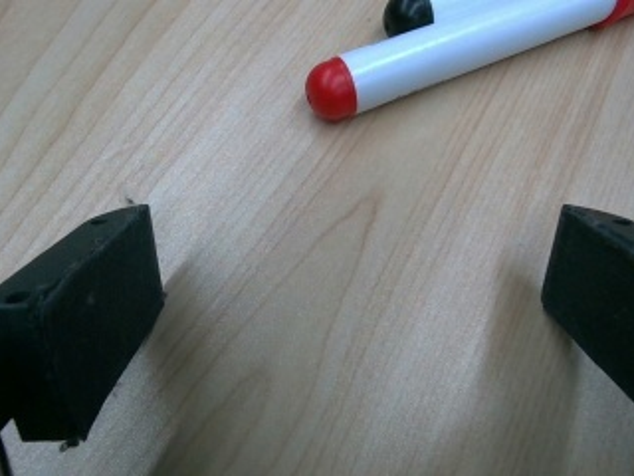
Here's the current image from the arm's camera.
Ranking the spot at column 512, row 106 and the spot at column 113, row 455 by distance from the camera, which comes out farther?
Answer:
the spot at column 512, row 106
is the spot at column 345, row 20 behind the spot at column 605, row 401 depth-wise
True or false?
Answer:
true
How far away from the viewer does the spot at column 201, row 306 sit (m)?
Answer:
~0.097 m
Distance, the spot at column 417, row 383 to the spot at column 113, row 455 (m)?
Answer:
~0.063 m
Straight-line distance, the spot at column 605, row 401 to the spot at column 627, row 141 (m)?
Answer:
~0.070 m
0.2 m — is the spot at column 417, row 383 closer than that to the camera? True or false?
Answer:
true
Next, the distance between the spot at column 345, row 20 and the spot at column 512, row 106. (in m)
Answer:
~0.056 m
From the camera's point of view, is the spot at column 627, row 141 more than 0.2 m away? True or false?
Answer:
false
